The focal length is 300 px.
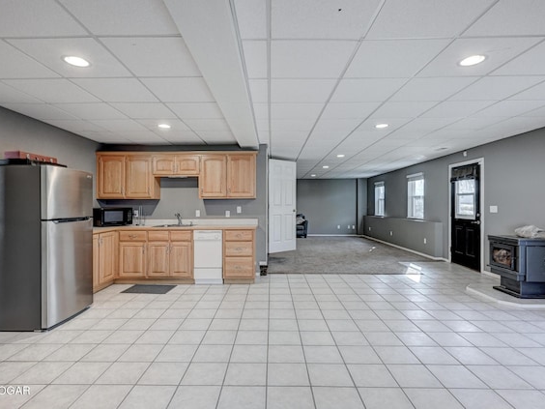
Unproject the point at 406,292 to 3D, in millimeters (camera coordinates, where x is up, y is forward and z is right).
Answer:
(-1325, 4492, 2016)

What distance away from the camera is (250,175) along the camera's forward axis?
5269 millimetres

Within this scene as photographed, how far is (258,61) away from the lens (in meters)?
2.38

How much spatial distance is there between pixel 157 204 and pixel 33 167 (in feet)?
8.29

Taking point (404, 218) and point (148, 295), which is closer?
point (148, 295)

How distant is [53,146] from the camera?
163 inches

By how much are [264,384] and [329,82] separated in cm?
261

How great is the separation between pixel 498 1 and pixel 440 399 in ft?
8.18

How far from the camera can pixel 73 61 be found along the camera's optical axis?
7.66 feet

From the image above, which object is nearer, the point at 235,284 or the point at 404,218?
the point at 235,284

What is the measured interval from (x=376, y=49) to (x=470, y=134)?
12.1 feet

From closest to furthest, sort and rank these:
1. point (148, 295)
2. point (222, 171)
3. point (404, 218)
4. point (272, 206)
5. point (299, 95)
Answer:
point (299, 95)
point (148, 295)
point (222, 171)
point (272, 206)
point (404, 218)

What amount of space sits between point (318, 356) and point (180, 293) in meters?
2.55

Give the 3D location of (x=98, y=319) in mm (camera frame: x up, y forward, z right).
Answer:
(-1326, 3389, -2013)

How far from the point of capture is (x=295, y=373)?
2.31 metres

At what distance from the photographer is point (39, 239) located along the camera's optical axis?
305 cm

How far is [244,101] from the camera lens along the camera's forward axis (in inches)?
118

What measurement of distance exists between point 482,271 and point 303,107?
4959 mm

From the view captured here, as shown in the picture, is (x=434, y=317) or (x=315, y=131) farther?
(x=315, y=131)

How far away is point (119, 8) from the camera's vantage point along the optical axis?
1.70 meters

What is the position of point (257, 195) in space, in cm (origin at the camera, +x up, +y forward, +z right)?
(16, 547, -28)

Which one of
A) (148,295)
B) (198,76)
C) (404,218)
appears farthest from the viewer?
(404,218)

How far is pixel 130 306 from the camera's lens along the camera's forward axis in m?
3.81
